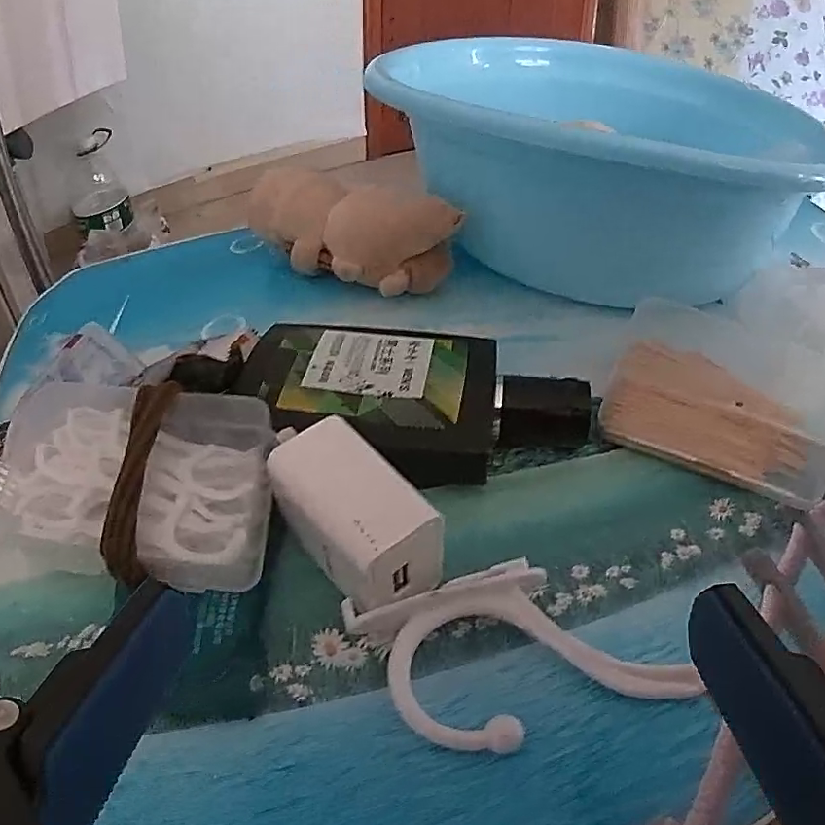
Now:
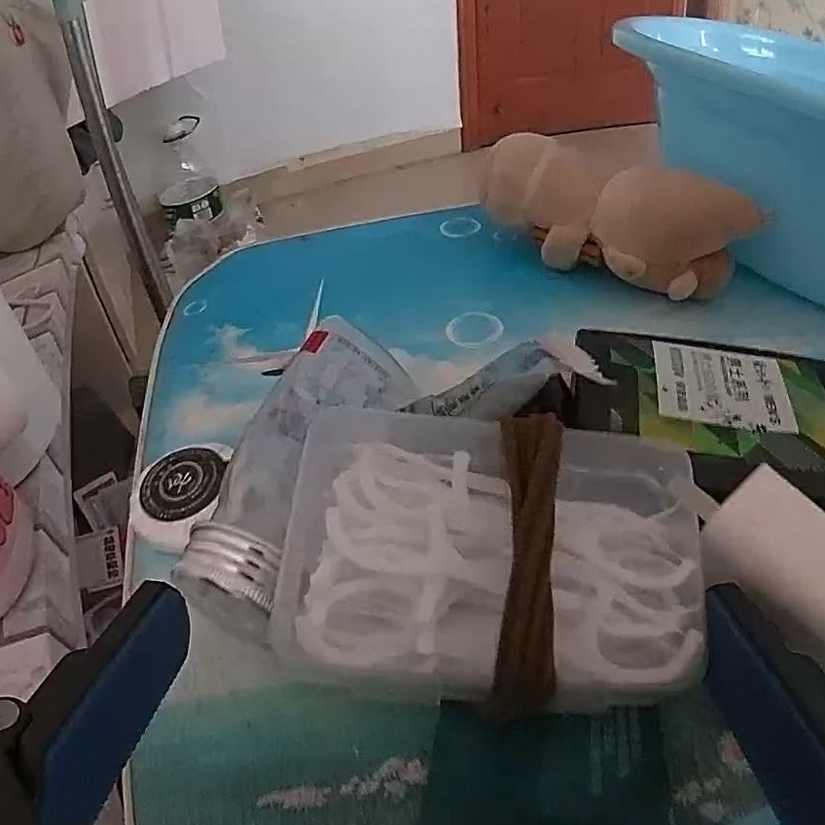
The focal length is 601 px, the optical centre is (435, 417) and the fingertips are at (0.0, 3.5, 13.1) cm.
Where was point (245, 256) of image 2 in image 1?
[80, 276]
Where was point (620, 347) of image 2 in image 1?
[293, 336]
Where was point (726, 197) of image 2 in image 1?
[424, 207]
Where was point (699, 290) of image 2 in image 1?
[413, 286]
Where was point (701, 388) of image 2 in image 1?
[348, 365]
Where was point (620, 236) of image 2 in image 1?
[339, 246]
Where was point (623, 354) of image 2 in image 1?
[292, 341]
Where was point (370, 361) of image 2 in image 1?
[108, 353]
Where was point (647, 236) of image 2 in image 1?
[357, 244]
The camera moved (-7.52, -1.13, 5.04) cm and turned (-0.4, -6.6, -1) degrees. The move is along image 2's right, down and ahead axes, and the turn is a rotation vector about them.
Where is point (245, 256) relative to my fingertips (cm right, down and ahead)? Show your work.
In image 1: (80, 276)
Lens distortion: too large to triangulate
Estimated depth ≈ 25.6 cm
Right of the camera ≈ -8.6 cm
Down from the camera ≈ -7.3 cm
Offset = (right, down, depth) - fingertips = (-8.6, -7.3, 25.6) - (0.0, 3.5, 13.1) = (-8.6, -10.8, 12.5) cm
Would closing now pinch that exact spot? no
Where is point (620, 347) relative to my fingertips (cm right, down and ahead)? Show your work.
In image 1: (293, 336)
Lens distortion: small
Corrected for the turn = (293, 336) rotated by (0.4, 6.6, 1) degrees = (366, 332)
Disparity in x = 366 - 620 = -254 px
Pixels from centre = 366 - 435 = -69 px
Depth = (focal length × move right - pixels from centre × move ahead) / disparity = (601 × (-7.52) - (-69) × 5.04) / (-254) = (-4519.52 - (-347.76)) / (-254) = -4171.76 / (-254) = 16.4 cm
Right of the camera ≈ 5.2 cm
Down from the camera ≈ -2.0 cm
Offset = (right, down, depth) - fingertips = (5.2, -2.0, 16.4) - (0.0, 3.5, 13.1) = (5.2, -5.5, 3.3) cm
Would closing now pinch that exact spot? no
